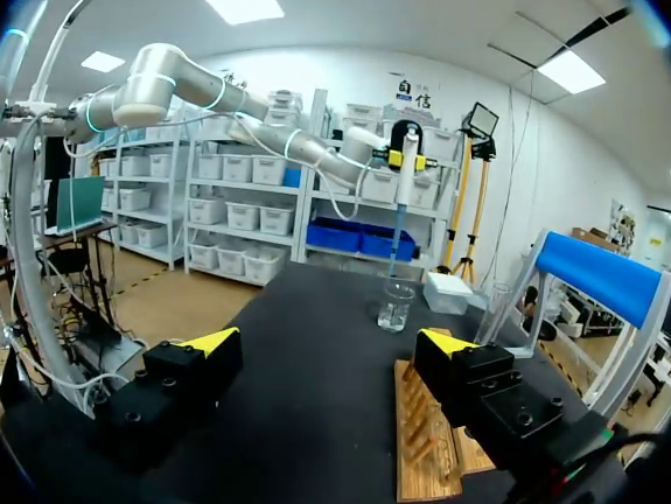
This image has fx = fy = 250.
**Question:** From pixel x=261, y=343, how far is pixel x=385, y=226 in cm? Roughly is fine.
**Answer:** Roughly 214 cm.

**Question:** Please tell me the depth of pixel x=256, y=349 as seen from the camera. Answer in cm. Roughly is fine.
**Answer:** Roughly 36 cm.

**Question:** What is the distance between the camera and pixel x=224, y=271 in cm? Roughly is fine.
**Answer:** Roughly 212 cm.

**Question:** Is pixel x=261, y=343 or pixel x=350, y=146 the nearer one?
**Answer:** Pixel x=261, y=343.

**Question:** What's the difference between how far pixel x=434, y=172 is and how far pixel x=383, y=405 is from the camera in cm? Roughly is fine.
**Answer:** Roughly 134 cm.

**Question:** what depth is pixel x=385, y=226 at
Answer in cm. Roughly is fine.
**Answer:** Roughly 239 cm.

